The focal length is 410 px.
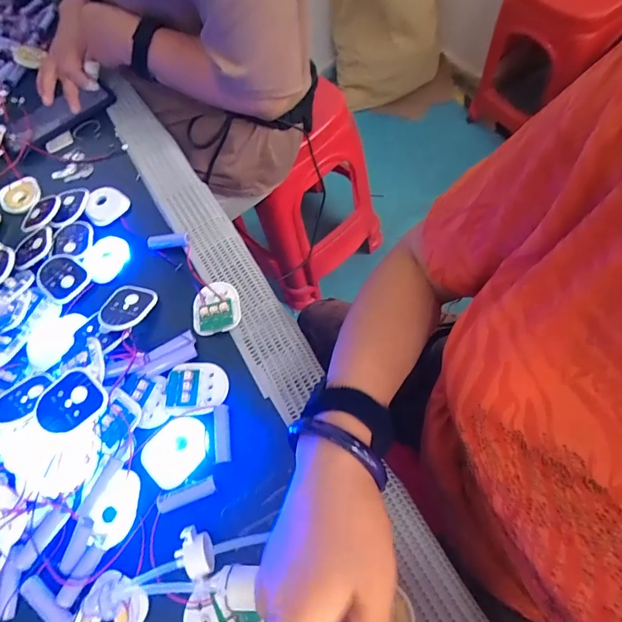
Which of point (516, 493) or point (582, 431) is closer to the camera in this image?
point (582, 431)

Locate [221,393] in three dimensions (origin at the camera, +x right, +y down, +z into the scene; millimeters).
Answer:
(-84, 77, 386)

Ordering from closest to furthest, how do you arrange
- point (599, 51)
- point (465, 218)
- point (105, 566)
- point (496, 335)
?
1. point (496, 335)
2. point (465, 218)
3. point (105, 566)
4. point (599, 51)

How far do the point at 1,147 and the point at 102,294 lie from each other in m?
0.309

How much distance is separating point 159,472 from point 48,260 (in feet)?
0.920

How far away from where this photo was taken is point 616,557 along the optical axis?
8.32 inches

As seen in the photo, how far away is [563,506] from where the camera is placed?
237mm

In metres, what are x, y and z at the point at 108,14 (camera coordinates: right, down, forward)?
(-0.255, -0.374, 0.522)

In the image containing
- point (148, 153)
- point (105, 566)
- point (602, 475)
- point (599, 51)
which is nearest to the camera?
point (602, 475)

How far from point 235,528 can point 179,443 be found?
8.8 centimetres

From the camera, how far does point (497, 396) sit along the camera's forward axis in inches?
10.18

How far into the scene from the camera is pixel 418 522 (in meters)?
0.321

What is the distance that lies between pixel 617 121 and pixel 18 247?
560 mm

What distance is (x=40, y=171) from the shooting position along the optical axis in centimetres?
56.8

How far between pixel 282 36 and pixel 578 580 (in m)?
0.583

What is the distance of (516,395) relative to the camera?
0.819ft

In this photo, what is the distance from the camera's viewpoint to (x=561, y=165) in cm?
22.7

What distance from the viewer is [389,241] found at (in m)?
1.434

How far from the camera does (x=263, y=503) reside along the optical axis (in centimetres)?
34.2

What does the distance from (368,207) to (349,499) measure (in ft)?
3.277

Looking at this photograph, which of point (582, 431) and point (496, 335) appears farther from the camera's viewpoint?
point (496, 335)

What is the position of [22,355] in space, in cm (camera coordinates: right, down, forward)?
(-29.5, 4.5, 42.4)
